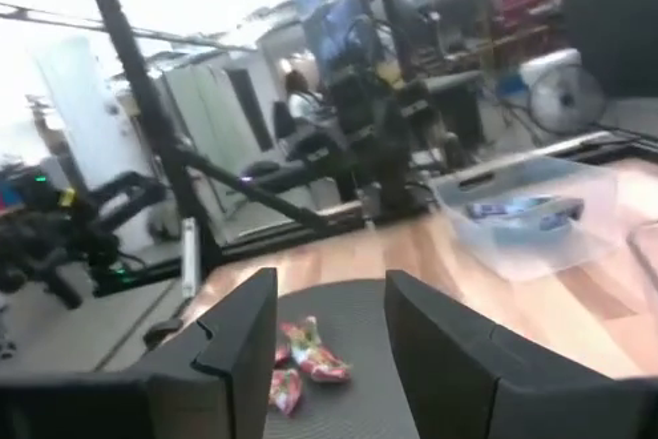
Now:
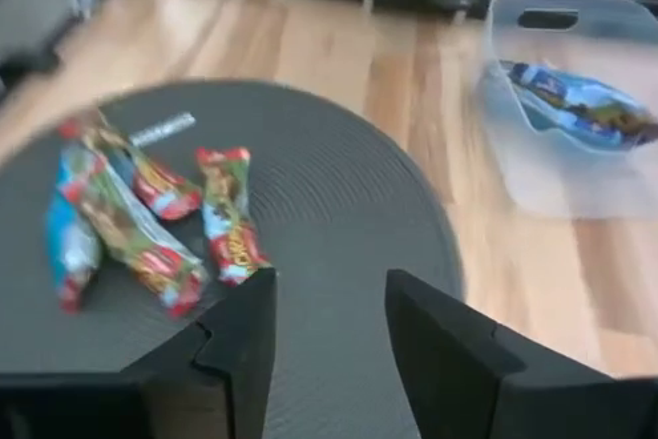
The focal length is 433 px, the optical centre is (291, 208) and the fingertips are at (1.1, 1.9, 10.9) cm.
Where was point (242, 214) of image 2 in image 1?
[318, 345]
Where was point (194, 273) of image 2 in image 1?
[294, 376]
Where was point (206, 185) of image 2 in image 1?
[290, 339]
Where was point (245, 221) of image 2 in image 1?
[320, 346]
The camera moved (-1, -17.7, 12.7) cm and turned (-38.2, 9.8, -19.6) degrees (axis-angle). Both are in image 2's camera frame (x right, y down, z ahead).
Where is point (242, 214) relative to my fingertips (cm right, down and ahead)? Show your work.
Same point in image 1: (318, 345)
Lens distortion: small
With the camera's turn undone = (318, 345) rotated by (38.2, -9.8, 19.6) degrees = (245, 38)
Parallax in y = 38 - 214 = -176 px
Pixels from centre = 38 - 208 = -170 px
Depth = (focal length × move down - pixels from centre × move ahead) / parallax = (433 × (-17.7) - (-170) × 12.7) / (-176) = (-7664.1 - (-2159)) / (-176) = -5505.1 / (-176) = 31.3 cm
Right of the camera = (x - centre x) × depth / focal length = (242 - 291) × 31.3 / 433 = -3.5 cm
Down from the camera = (y - centre y) × depth / focal length = (214 - 208) × 31.3 / 433 = 0.4 cm
Offset = (right, down, depth) - fingertips = (-3.5, 0.4, 31.3) - (1.1, 1.9, 10.9) = (-4.6, -1.5, 20.4) cm
Would closing now pinch that exact spot? no
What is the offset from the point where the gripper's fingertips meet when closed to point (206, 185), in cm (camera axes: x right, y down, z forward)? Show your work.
Same point in image 1: (290, 339)
Lens distortion: small
With the camera's turn undone = (290, 339) rotated by (38.2, -9.8, 19.6) degrees = (219, 21)
Parallax in y = 21 - 185 = -164 px
Pixels from centre = 21 - 208 = -187 px
Depth = (focal length × move down - pixels from centre × move ahead) / parallax = (433 × (-17.7) - (-187) × 12.7) / (-164) = (-7664.1 - (-2374.9)) / (-164) = -5289.2 / (-164) = 32.3 cm
Right of the camera = (x - centre x) × depth / focal length = (206 - 291) × 32.3 / 433 = -6.3 cm
Down from the camera = (y - centre y) × depth / focal length = (185 - 208) × 32.3 / 433 = -1.7 cm
Offset = (right, down, depth) - fingertips = (-6.3, -1.7, 32.3) - (1.1, 1.9, 10.9) = (-7.4, -3.6, 21.4) cm
Would closing now pinch that exact spot? no
